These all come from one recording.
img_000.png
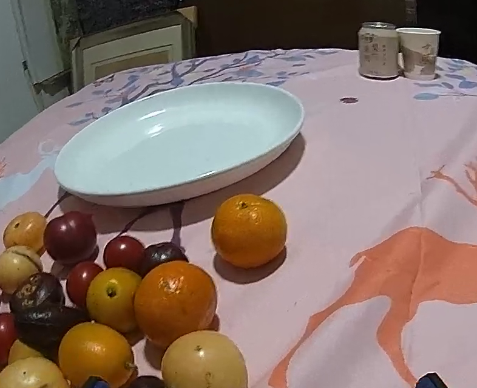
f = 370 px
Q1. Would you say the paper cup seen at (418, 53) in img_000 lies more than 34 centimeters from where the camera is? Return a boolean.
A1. true

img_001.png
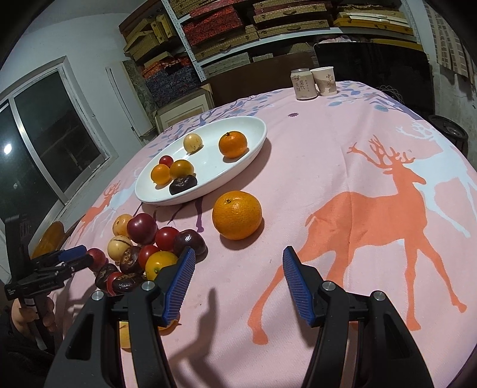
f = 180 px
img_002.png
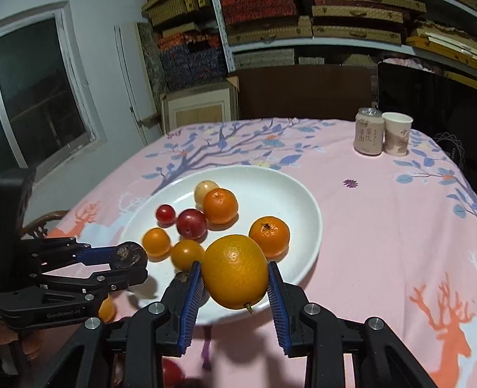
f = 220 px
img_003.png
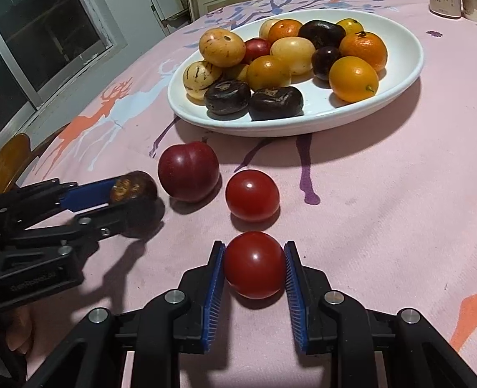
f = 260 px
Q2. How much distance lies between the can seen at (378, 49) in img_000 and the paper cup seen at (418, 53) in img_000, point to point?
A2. roughly 6.5 centimeters

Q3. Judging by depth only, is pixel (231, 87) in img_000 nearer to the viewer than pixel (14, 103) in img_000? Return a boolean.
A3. true

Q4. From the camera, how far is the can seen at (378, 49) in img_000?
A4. roughly 53.0 centimeters

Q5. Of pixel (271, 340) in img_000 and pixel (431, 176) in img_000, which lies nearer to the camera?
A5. pixel (271, 340) in img_000

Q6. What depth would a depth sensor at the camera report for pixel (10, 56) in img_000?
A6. roughly 136.3 centimeters

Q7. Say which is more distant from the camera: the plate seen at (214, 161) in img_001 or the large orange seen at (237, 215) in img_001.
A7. the plate

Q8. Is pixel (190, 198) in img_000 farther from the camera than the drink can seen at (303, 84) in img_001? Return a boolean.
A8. false

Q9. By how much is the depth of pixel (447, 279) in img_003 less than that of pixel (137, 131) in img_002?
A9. 138.8 centimeters

